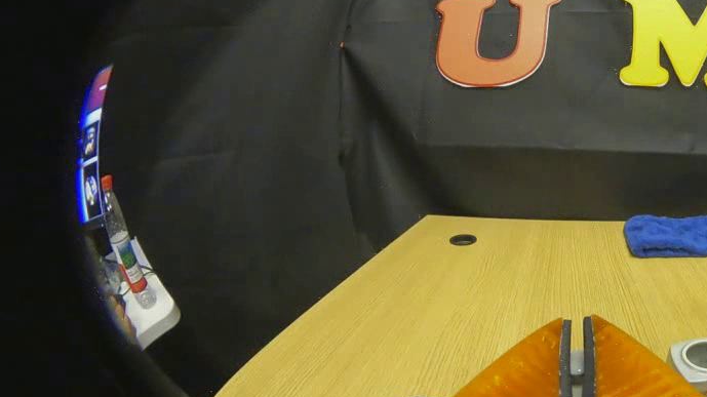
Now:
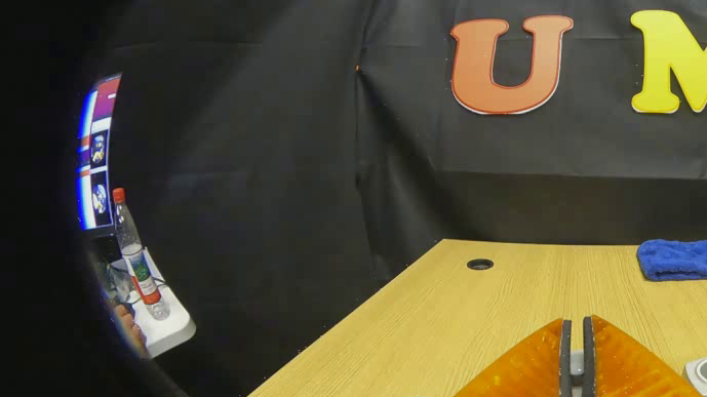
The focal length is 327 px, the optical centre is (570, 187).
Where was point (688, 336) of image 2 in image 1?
[674, 315]
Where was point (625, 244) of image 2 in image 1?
[611, 220]
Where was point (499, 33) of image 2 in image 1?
[485, 7]
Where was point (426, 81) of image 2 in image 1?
[410, 56]
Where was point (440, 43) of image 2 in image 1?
[426, 18]
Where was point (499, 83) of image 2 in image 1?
[484, 56]
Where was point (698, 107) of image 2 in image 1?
[688, 81]
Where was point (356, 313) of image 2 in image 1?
[336, 291]
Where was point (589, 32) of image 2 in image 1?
[577, 6]
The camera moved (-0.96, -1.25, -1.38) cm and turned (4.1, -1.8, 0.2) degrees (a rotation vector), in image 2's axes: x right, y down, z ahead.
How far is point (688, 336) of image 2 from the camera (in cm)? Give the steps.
Match in image 1: (674, 315)
Lens distortion: too large to triangulate
Depth by eye ≈ 36.5 cm
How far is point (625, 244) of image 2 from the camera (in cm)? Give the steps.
Match in image 1: (611, 220)
Lens distortion: too large to triangulate
Depth by eye ≈ 74.3 cm
